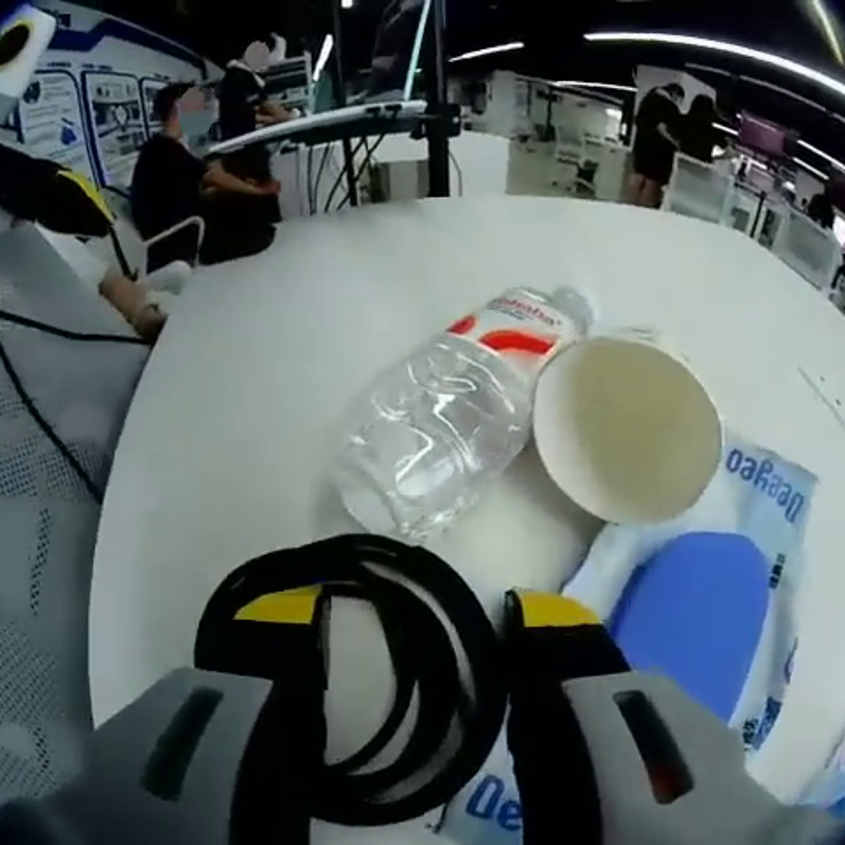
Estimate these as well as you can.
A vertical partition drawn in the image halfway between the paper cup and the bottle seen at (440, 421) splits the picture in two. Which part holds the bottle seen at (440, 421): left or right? left
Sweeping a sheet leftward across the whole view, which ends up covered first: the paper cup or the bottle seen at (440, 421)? the paper cup
